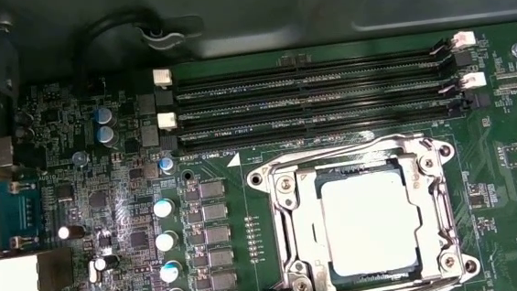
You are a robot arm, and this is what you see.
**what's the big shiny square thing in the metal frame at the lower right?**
it's a computer processor sitting in its socket.

**How wide must the gripper open to fit around the chip seen at (369, 224) in centimetres? No need to be exact. Use a full sentence.**
The true width of the chip seen at (369, 224) is 4 centimeters.

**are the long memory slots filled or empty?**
the memory slots look empty.

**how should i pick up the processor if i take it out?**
by its edges, gently

